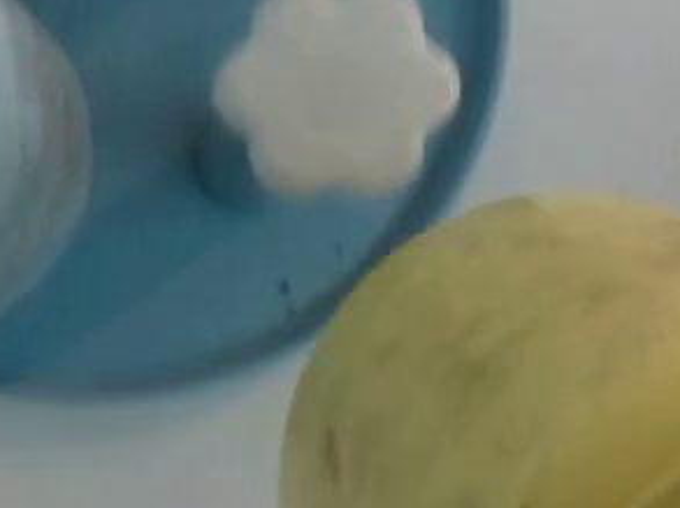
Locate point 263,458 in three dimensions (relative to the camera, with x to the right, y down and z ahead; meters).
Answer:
(-0.019, 0.050, 0.342)

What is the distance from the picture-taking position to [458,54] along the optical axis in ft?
1.166

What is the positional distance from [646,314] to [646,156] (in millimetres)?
253

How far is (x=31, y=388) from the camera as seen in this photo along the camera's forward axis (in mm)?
333

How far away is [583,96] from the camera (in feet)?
1.172

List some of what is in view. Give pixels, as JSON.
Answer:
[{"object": "white flower cap", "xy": [335, 84]}]

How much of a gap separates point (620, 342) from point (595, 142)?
252 millimetres

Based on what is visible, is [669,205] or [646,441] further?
[669,205]

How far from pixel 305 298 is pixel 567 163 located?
74 mm

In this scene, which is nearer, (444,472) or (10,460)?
(444,472)

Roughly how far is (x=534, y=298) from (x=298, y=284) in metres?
0.219

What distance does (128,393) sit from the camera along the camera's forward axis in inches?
13.23

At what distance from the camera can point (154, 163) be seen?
338 millimetres

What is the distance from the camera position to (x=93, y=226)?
1.099 ft

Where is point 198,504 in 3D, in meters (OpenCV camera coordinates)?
(-0.035, 0.062, 0.339)

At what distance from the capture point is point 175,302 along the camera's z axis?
33.8 centimetres

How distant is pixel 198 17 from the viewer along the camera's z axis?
0.345 m
